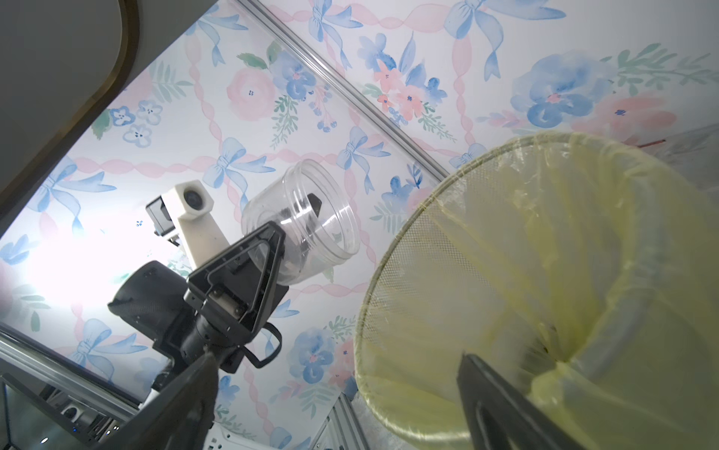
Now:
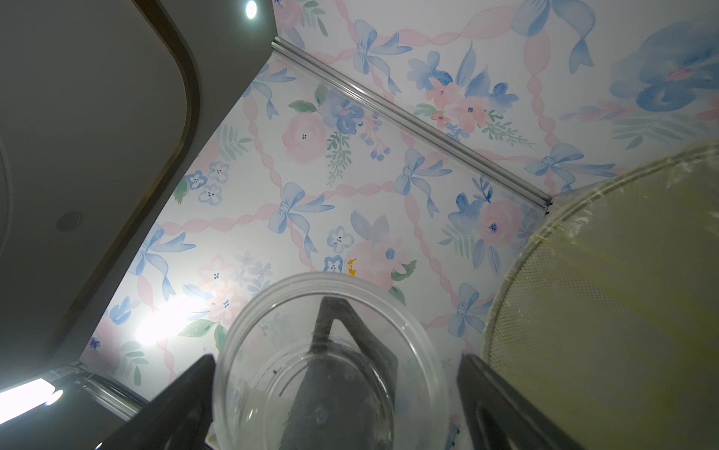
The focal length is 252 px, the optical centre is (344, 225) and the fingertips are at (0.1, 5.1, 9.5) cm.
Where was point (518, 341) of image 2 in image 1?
[395, 286]
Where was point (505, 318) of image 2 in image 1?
[389, 268]
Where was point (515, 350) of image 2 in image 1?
[392, 292]
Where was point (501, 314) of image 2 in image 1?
[387, 265]
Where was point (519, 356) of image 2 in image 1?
[395, 297]
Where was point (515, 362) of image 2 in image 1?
[391, 301]
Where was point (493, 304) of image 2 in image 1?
[383, 257]
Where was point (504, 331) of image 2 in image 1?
[386, 278]
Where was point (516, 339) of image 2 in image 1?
[394, 284]
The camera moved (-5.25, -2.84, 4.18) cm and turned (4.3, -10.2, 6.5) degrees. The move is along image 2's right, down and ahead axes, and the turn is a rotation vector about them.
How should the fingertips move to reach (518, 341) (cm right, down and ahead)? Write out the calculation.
Match in image 1: (395, 286)
Lens distortion: small
With the camera's turn undone = (395, 286) rotated by (-4.3, 10.2, -6.5) degrees = (454, 301)
Disparity in x = 454 − 518 = -64 px
Pixels from centre = 454 − 344 = 110 px
Depth = (focal length × move right − pixels from centre × move ahead) / disparity = (252 × (-5.25) − 110 × 4.18) / (-64) = (-1323 − 459.8) / (-64) = -1782.8 / (-64) = 27.9 cm
Right of the camera ≈ 19.4 cm
Down from the camera ≈ 12.0 cm
Offset = (right, down, depth) − fingertips = (19.4, 12.0, 27.9) − (0.1, 5.1, 9.5) = (19.3, 6.9, 18.4) cm
Would closing now pinch that exact spot? no
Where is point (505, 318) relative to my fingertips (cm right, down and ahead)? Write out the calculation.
Match in image 1: (389, 268)
Lens distortion: small
With the camera's turn undone = (389, 268) rotated by (-4.3, 10.2, -6.5) degrees = (445, 282)
Disparity in x = 445 − 505 = -60 px
Pixels from centre = 445 − 344 = 101 px
Depth = (focal length × move right − pixels from centre × move ahead) / disparity = (252 × (-5.25) − 101 × 4.18) / (-60) = (-1323 − 422.18) / (-60) = -1745.18 / (-60) = 29.1 cm
Right of the camera ≈ 18.8 cm
Down from the camera ≈ 10.1 cm
Offset = (right, down, depth) − fingertips = (18.8, 10.1, 29.1) − (0.1, 5.1, 9.5) = (18.7, 5.0, 19.6) cm
Would closing now pinch that exact spot? no
